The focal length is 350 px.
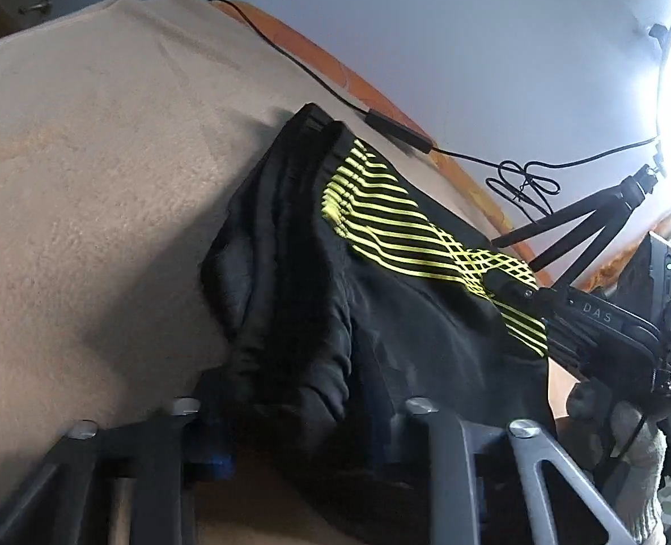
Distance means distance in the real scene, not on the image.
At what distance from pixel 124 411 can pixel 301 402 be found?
2.18 inches

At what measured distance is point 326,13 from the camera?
336 millimetres

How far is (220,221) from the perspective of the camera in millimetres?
145

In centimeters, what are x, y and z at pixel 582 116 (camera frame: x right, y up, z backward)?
(30.9, 18.1, -31.7)

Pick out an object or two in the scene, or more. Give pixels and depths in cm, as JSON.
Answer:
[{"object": "beige blanket", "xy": [25, 214], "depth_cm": 8.8}]

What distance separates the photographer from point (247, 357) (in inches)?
4.17

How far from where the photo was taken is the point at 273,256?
0.137 metres

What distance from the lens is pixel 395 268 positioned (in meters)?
0.195

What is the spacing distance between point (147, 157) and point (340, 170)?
101 mm

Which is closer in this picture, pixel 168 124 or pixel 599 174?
pixel 168 124

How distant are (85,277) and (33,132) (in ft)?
0.261

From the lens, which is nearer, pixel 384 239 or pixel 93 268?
pixel 93 268

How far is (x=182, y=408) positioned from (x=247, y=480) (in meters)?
0.045

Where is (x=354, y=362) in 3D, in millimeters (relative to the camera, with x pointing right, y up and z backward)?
(6, -28, -108)

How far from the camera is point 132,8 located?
0.601 ft

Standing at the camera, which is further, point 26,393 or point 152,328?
point 152,328

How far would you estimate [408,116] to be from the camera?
1.296 ft

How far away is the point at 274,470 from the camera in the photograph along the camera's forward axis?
107 mm
